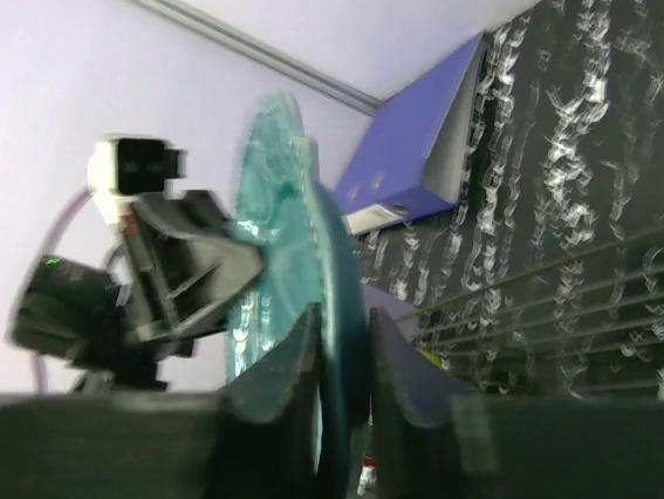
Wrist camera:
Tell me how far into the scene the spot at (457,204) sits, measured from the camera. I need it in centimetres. 62.9 centimetres
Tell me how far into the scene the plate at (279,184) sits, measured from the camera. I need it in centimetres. 21.3 centimetres
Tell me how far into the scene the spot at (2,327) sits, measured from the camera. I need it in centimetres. 70.9 centimetres
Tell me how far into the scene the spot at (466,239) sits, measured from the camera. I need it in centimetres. 58.9 centimetres
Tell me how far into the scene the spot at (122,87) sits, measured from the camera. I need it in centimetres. 78.9 centimetres
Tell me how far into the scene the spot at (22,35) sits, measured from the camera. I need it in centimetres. 73.3 centimetres
